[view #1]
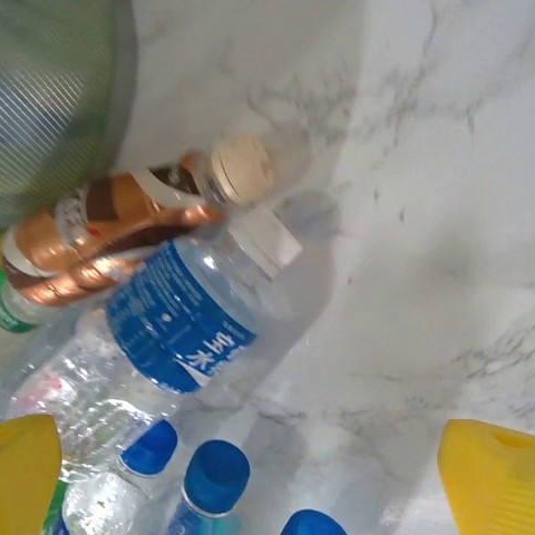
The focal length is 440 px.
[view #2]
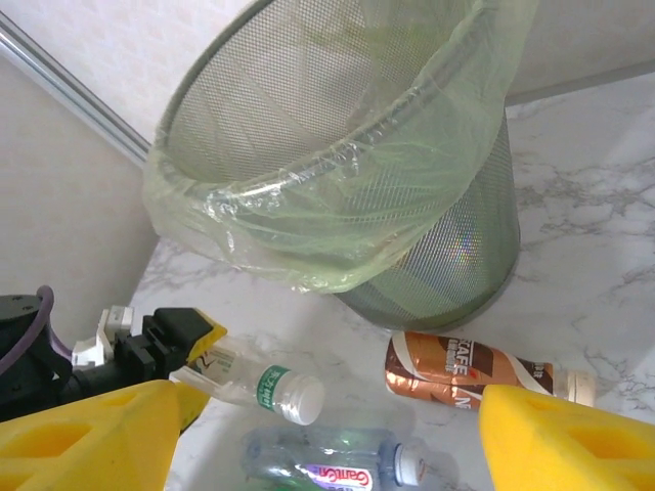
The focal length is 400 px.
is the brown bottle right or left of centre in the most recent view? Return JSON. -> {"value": "right"}
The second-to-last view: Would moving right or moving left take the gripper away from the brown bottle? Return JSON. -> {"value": "right"}
